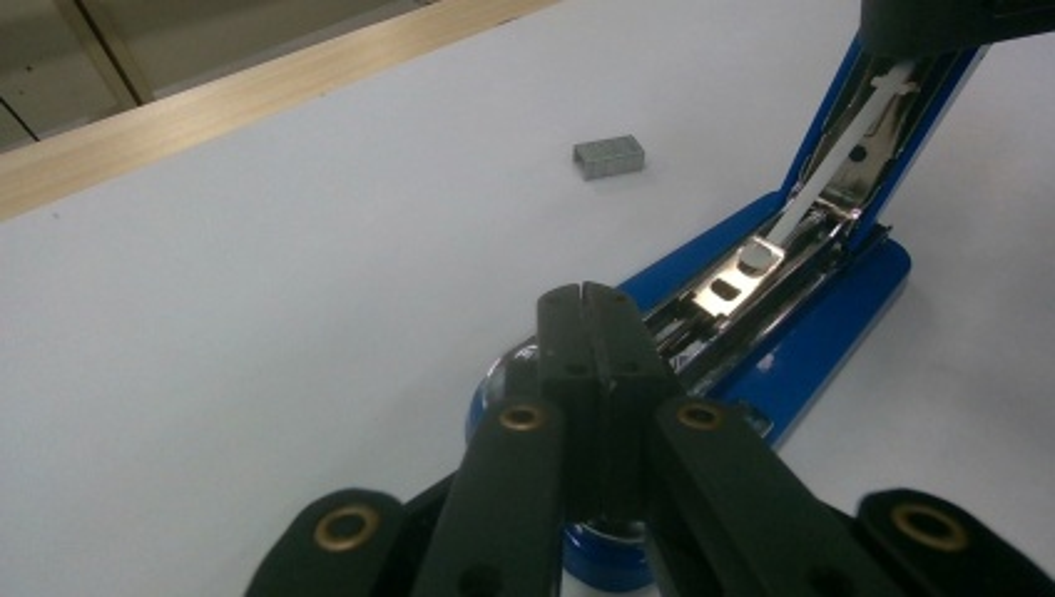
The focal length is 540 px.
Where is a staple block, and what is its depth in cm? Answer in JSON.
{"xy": [610, 155], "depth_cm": 19.9}
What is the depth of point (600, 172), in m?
0.200
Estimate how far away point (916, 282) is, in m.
0.164
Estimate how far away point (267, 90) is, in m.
0.294
